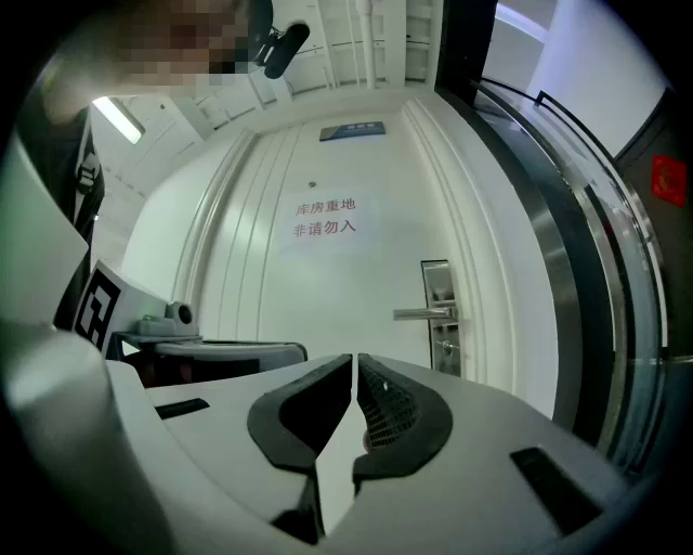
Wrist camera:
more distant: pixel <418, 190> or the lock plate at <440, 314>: pixel <418, 190>
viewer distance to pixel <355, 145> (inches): 20.1
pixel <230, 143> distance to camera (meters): 0.595
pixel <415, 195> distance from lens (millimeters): 415
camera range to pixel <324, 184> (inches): 18.3
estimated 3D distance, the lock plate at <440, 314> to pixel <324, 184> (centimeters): 47.6
